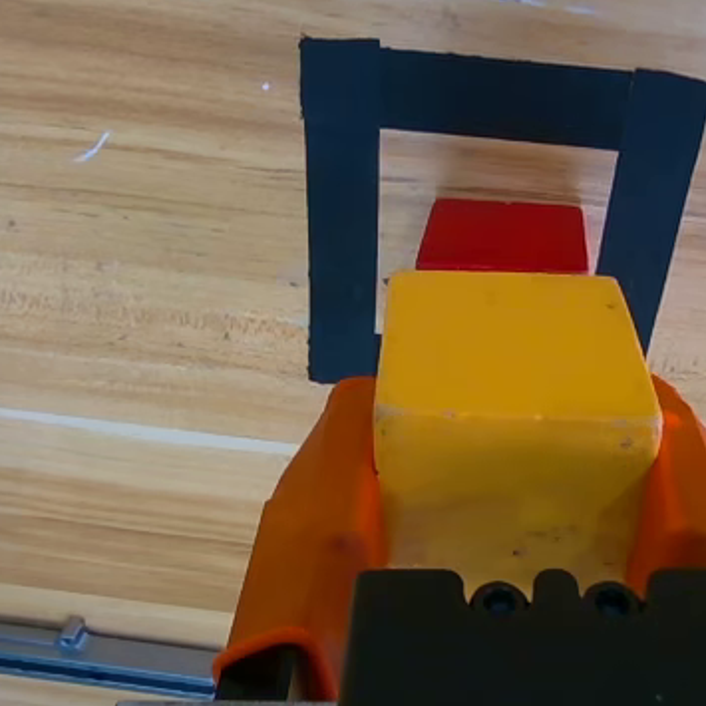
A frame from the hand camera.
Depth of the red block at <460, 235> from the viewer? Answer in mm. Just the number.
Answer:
191
